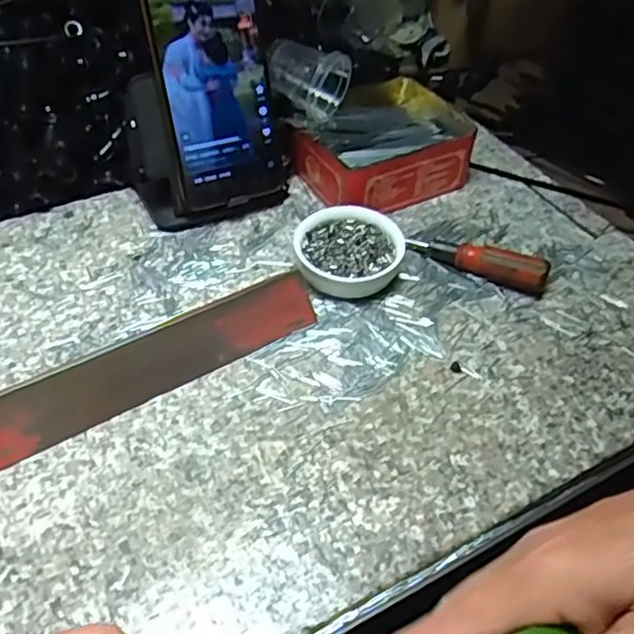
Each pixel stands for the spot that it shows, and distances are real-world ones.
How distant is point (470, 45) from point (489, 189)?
0.28 m

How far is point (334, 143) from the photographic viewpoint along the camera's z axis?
500 mm

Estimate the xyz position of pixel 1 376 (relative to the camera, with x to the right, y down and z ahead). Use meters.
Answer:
(-0.184, 0.035, 0.387)

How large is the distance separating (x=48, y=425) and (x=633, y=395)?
33.5 centimetres

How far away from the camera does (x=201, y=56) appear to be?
1.440 feet

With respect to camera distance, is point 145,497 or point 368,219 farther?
point 368,219

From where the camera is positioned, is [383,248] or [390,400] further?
[383,248]

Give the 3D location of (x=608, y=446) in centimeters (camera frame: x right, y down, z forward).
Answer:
(16.2, 7.2, 36.9)

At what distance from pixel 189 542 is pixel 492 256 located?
26.7cm

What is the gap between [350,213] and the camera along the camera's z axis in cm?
46.4

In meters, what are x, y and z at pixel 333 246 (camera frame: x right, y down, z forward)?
(0.012, -0.049, 0.456)

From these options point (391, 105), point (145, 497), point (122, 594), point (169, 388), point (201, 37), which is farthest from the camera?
point (391, 105)

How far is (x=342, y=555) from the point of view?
320 millimetres

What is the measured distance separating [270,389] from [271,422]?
0.02 metres

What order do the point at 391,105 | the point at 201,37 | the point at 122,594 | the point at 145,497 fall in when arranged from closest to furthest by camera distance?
the point at 122,594 < the point at 145,497 < the point at 201,37 < the point at 391,105

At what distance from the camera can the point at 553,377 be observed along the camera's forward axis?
403mm

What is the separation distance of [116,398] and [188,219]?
16.2cm

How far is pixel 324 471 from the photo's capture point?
1.151ft

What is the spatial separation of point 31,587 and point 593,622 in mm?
239

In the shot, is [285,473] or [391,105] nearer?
[285,473]

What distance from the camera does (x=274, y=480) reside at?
0.35 meters

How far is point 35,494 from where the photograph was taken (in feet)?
1.10

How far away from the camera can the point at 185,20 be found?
427 millimetres
